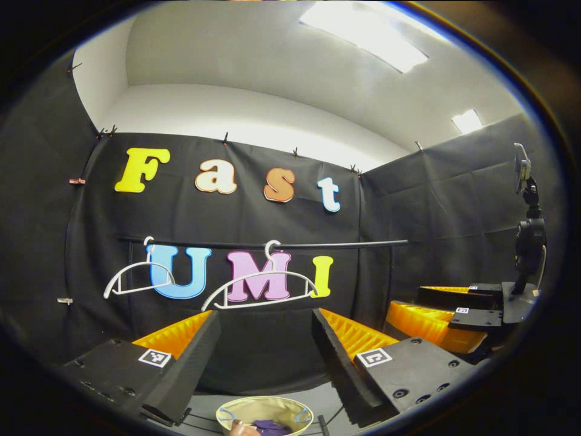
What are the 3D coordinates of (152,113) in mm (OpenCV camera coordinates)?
(-1388, -1276, 1356)

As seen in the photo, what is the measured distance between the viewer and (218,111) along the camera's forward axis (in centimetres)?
165.2

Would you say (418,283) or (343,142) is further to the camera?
(343,142)

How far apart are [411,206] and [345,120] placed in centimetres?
197.0

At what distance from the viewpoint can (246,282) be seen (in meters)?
0.86

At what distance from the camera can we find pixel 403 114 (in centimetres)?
191.0

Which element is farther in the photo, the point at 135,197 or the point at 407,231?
the point at 407,231

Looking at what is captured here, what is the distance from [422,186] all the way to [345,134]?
154.5cm

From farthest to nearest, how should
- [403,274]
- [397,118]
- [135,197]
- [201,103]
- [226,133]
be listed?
1. [397,118]
2. [201,103]
3. [226,133]
4. [403,274]
5. [135,197]

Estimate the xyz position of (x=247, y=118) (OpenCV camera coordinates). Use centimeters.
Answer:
(-41.2, -118.4, 175.0)

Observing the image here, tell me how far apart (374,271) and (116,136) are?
6.502 feet

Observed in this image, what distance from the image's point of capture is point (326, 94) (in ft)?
6.26

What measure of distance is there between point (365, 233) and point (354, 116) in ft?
6.61

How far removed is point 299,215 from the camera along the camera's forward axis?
1.13 metres

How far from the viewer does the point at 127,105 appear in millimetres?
1242

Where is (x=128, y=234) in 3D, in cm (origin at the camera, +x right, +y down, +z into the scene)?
(-77.5, 8.7, 69.1)

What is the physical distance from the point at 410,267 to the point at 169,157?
1.53m

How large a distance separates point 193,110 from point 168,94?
22.38 inches

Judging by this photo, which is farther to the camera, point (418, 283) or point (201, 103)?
point (201, 103)

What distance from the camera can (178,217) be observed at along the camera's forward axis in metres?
0.84

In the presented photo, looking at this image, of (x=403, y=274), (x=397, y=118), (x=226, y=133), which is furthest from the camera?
(x=397, y=118)

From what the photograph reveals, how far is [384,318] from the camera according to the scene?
83.5 cm

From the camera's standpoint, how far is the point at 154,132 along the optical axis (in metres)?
0.91
